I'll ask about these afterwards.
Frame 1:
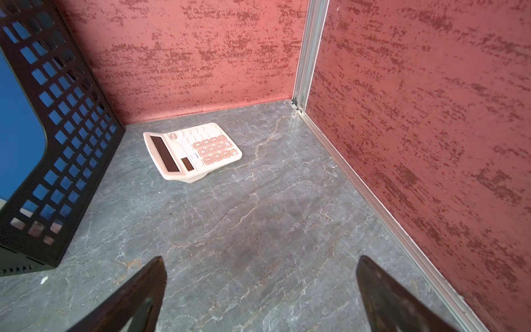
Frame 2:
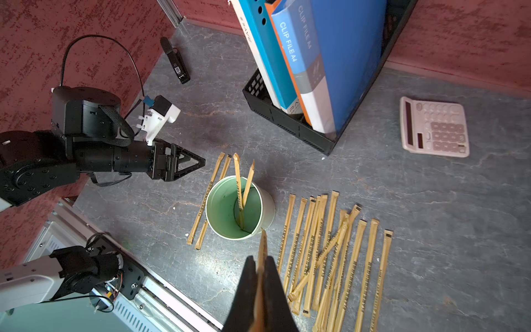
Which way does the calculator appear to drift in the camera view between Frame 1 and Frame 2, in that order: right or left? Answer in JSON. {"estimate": "right"}
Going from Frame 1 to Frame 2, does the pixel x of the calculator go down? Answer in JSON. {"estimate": "no"}
